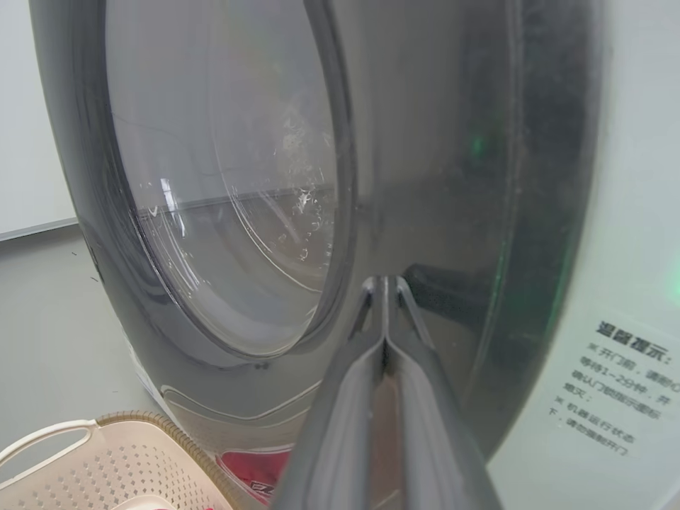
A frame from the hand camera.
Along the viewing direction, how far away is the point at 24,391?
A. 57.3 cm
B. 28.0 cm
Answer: A.
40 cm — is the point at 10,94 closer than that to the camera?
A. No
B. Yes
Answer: A.
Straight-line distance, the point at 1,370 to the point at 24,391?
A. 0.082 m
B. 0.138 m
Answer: A.
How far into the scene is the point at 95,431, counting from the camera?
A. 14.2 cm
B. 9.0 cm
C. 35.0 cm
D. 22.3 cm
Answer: C.
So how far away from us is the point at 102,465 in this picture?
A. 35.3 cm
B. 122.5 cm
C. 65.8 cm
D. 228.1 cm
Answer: A.
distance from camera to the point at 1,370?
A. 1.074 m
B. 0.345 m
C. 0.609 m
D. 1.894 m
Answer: C.
